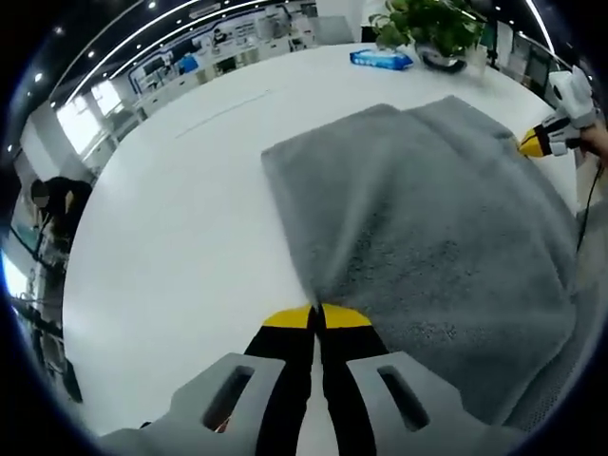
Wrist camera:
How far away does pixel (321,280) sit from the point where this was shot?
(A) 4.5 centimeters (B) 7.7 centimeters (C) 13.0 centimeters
(C)
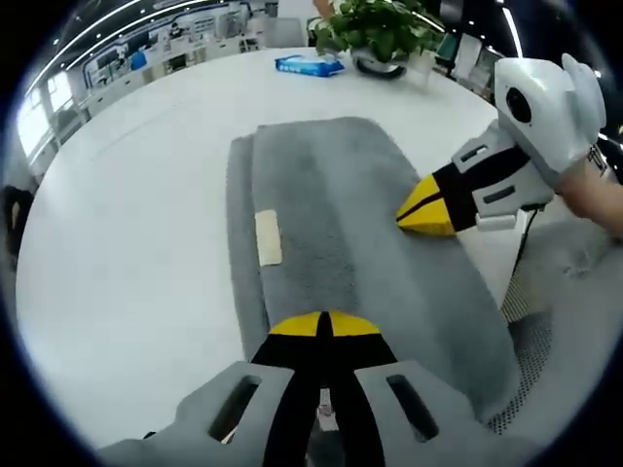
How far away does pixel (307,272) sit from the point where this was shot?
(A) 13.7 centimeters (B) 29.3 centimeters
(A)
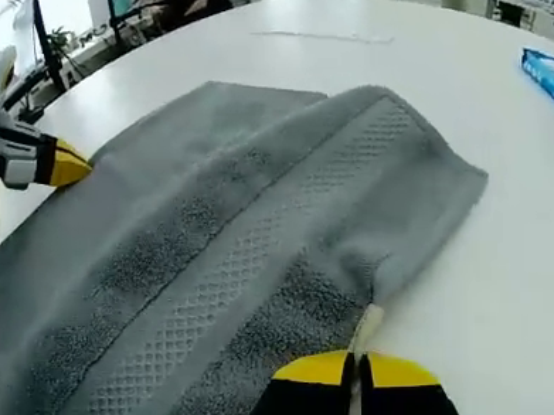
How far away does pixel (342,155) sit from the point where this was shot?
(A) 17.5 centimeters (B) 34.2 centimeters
(A)
